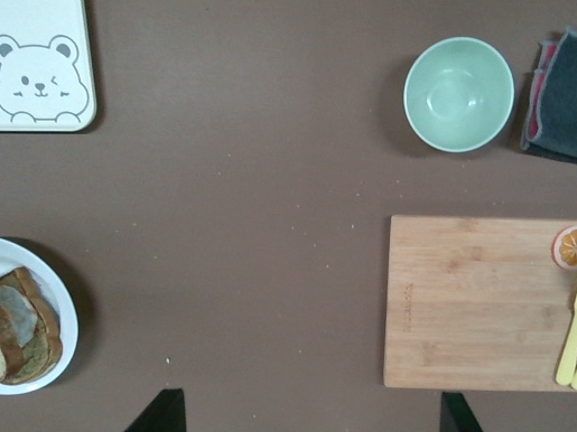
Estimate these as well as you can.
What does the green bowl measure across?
Looks like 4.7 inches.
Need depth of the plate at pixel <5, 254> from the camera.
It's roughly 21.5 inches from the lens.
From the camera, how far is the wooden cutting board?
I'd say 22.2 inches.
